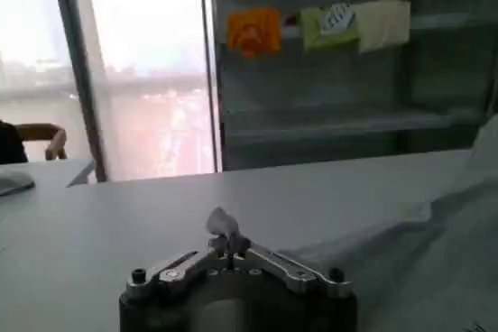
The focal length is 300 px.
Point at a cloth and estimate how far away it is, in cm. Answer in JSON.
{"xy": [254, 32], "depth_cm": 99.2}
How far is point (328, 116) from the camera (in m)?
1.270
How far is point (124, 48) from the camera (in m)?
1.561
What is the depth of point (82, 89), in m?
1.620
